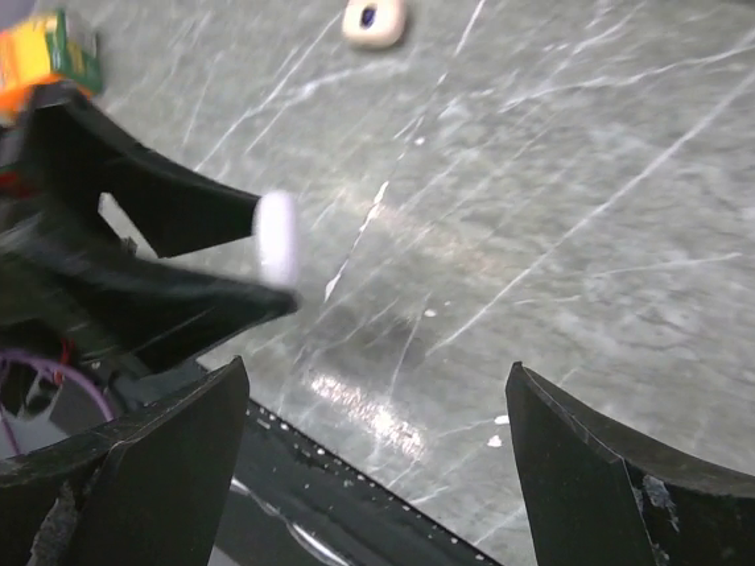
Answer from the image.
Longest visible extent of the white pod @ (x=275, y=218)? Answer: 49mm
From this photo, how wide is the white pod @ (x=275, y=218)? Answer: 19mm
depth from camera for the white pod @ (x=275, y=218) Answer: 251mm
